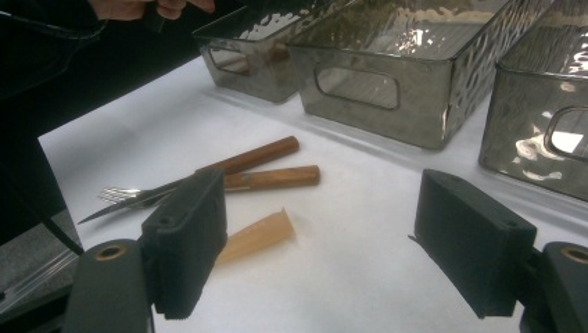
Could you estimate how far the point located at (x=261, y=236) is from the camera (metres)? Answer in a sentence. That's 0.205 m.
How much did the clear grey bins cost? The photo can't show that.
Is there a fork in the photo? Yes, there is.
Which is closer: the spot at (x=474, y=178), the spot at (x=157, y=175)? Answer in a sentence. The spot at (x=474, y=178) is closest.
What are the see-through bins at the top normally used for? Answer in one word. Storage
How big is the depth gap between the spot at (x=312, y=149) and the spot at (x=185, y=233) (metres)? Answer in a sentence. That's about 0.210 m.
